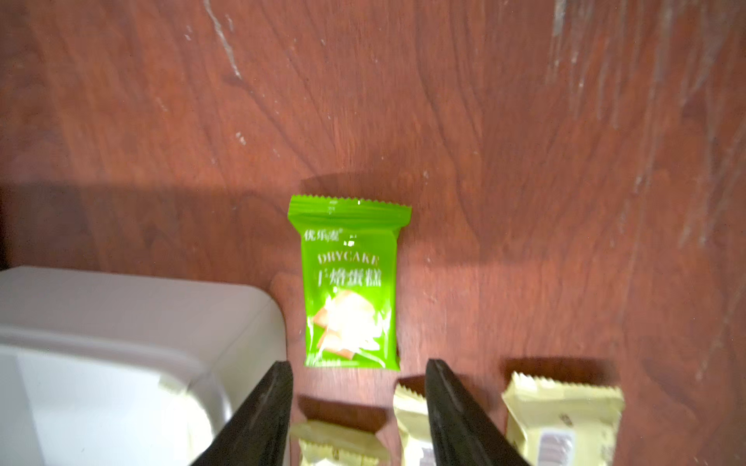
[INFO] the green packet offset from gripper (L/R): 0.7cm left.
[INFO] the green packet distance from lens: 11.8cm.
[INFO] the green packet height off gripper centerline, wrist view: 1.6cm up.
